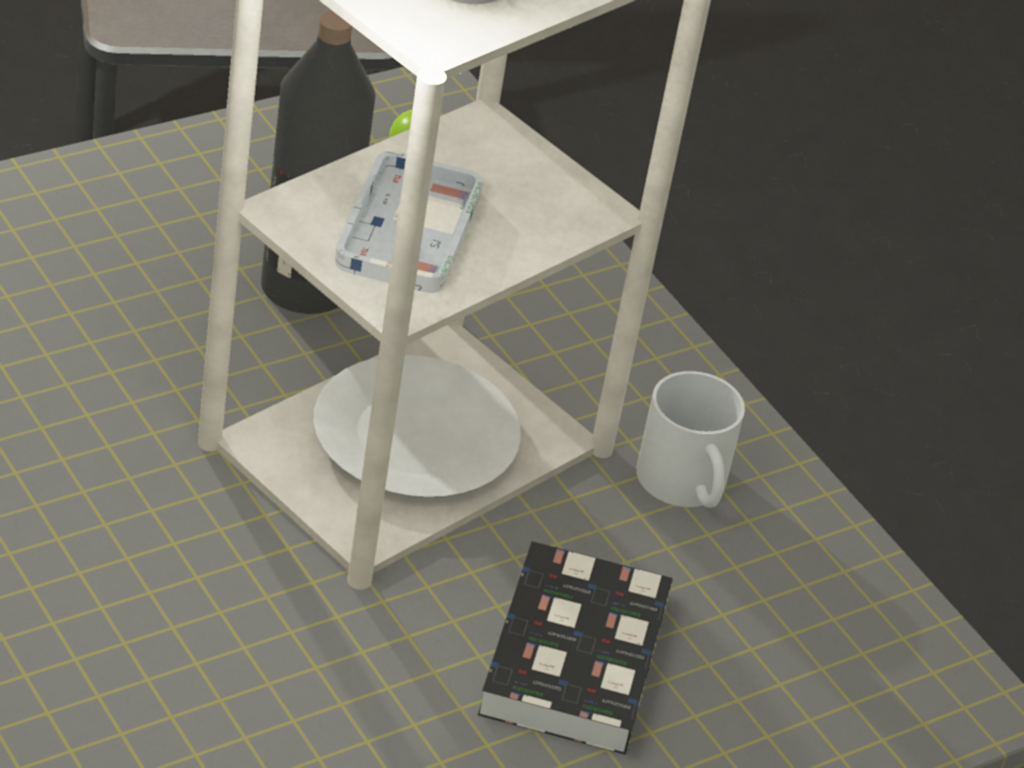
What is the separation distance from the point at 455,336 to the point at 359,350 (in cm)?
9.4

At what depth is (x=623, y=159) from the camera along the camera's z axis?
4.61 m

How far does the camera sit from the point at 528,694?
2397mm

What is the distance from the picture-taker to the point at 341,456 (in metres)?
2.59

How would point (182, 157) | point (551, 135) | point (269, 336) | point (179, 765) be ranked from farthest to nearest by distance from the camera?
point (551, 135)
point (182, 157)
point (269, 336)
point (179, 765)

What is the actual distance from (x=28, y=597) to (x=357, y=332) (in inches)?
18.54

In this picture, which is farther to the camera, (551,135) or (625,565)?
(551,135)

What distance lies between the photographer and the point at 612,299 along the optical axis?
2.85m

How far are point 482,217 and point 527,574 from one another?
312 millimetres

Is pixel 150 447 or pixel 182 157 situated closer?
pixel 150 447

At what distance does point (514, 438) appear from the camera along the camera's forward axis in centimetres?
264.1

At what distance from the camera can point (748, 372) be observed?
4.26 meters

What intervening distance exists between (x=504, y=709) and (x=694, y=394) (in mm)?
404

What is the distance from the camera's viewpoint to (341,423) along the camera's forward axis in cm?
263.2

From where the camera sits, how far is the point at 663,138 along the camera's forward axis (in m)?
2.43

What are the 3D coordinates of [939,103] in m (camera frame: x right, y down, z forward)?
(0.720, -0.473, 4.852)

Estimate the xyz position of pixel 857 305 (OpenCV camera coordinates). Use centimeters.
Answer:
(52.9, -12.0, 441.2)
